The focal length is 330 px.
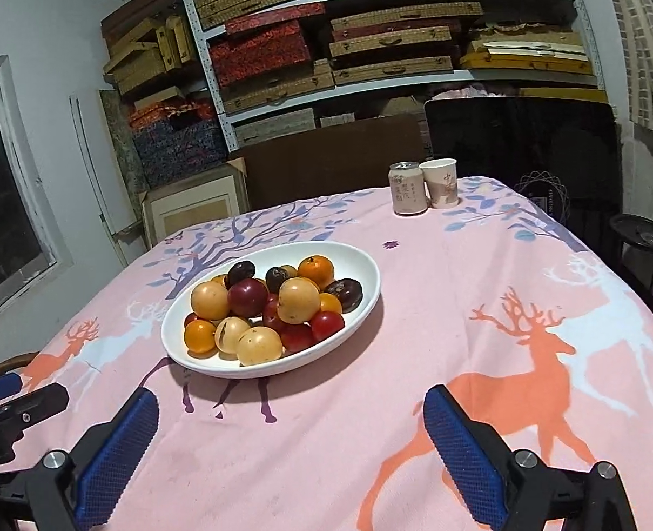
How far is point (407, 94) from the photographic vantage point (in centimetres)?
137.8

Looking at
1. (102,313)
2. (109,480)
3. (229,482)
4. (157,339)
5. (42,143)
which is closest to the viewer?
(109,480)

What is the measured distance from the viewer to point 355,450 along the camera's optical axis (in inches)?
8.02

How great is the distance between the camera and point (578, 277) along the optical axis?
1.008 ft

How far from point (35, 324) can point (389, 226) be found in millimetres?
1439

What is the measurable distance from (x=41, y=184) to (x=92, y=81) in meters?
0.701

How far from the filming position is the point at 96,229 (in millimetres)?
1393

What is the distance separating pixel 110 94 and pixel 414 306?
198.4cm

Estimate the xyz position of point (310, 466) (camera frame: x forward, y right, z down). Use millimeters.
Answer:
(198, -8, 137)

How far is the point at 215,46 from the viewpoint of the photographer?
121.4 centimetres

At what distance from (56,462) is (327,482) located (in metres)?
0.177

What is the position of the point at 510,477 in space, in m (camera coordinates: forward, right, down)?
(0.058, 0.046, 0.048)

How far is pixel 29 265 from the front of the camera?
1069 millimetres

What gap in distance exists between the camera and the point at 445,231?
1.643 ft

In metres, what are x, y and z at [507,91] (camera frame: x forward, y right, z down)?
(1.244, 0.865, -0.831)

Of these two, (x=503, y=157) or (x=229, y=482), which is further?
(x=503, y=157)

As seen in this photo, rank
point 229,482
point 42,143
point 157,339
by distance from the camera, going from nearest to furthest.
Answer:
point 229,482 → point 157,339 → point 42,143

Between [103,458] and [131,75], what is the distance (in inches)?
80.01

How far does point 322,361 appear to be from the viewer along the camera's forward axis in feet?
0.987

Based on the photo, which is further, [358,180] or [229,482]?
[358,180]

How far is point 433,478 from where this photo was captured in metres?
0.170

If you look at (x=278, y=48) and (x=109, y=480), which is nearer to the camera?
(x=109, y=480)

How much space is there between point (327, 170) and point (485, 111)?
76.0 cm
